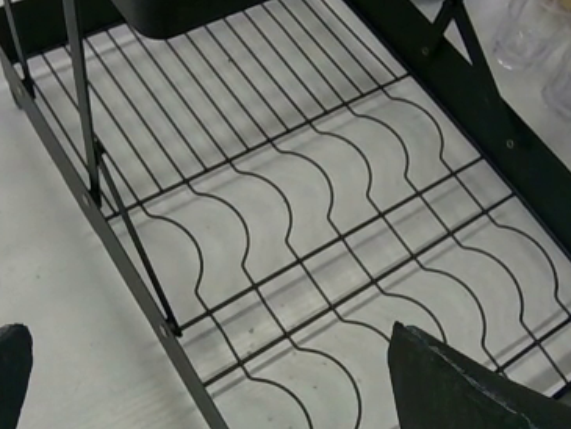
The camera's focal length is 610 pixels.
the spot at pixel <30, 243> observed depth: 401 millimeters
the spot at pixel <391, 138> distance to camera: 490 millimeters
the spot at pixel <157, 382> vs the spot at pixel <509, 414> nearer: the spot at pixel <509, 414>
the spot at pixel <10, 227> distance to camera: 404 millimeters
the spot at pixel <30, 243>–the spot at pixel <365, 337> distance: 234 millimeters
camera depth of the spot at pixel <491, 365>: 412 millimeters
